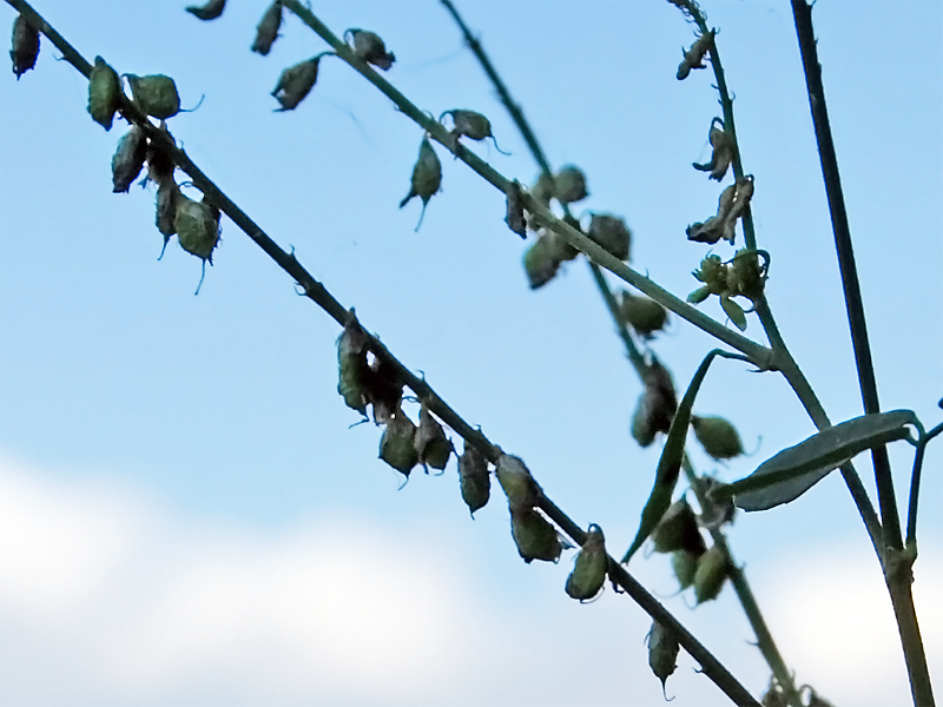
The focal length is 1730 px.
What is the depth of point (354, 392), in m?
0.125
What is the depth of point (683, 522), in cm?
13.3
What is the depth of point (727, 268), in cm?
12.2
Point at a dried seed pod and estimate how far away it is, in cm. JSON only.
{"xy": [354, 365], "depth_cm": 12.4}
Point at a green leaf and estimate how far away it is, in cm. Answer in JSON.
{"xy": [815, 460], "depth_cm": 11.3}
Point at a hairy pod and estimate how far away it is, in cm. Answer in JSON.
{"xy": [588, 567], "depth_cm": 12.1}
